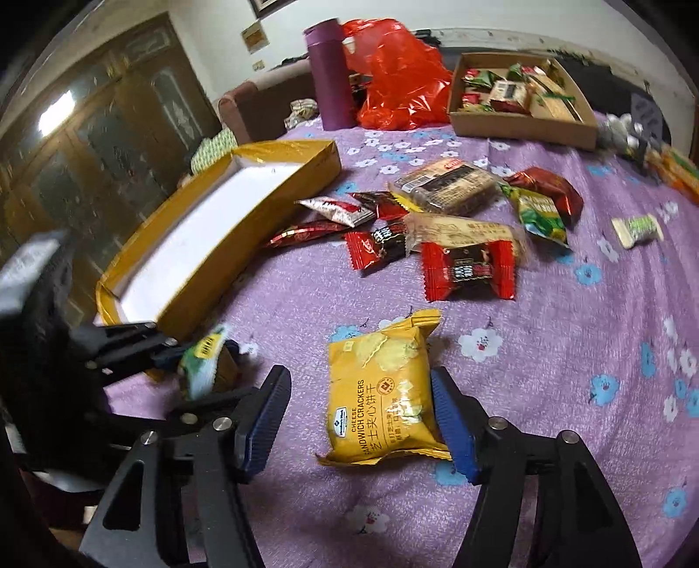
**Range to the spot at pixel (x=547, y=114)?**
0.228 metres

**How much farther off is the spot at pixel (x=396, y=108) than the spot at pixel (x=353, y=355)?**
0.211 metres

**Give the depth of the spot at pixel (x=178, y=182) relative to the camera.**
2.346 metres

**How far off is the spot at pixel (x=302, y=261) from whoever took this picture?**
0.219 metres

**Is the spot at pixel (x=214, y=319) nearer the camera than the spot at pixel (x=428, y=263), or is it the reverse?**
the spot at pixel (x=428, y=263)

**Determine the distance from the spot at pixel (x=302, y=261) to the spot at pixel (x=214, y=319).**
0.091 metres

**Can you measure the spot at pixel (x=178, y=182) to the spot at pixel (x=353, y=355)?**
3.300 metres

